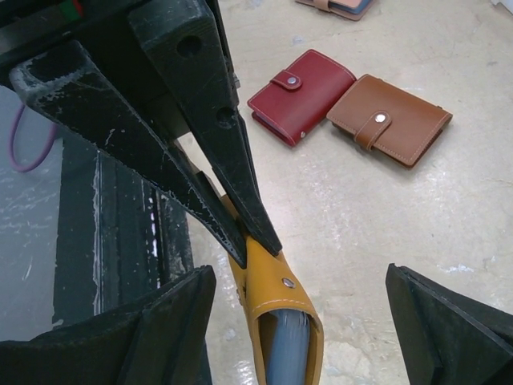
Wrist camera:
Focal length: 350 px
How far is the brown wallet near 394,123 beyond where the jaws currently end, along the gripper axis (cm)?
22 centimetres forward.

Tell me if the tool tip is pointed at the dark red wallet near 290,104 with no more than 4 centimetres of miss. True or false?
false

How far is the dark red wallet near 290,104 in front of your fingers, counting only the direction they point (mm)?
264 millimetres along the approach axis.

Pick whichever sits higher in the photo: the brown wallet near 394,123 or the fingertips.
In the photo, the brown wallet near 394,123 appears higher than the fingertips.

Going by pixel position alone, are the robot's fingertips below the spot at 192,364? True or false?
False.

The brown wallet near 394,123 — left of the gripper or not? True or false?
false

